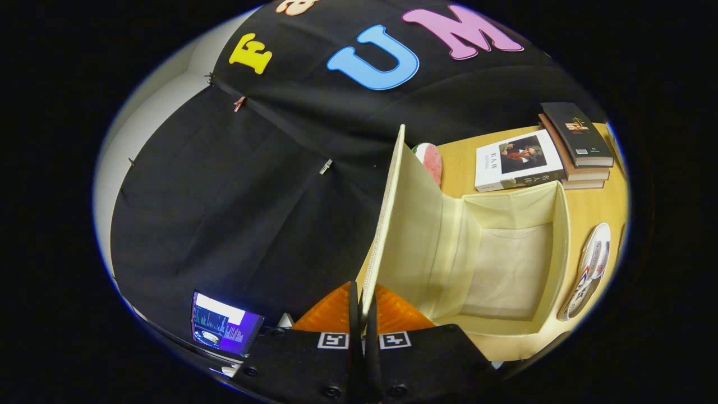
Is the gap between the camera and the spot at pixel <296, 306> smaller than 20 inches? Format: JSON
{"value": false}
Of the two, the spot at pixel <307, 298> and the spot at pixel <371, 95>, which one is farther back? Format: JSON
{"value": "spot at pixel <307, 298>"}
Say which is nearer to the lens: the spot at pixel <229, 267> or the spot at pixel <519, 215>. Format: JSON
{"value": "spot at pixel <519, 215>"}
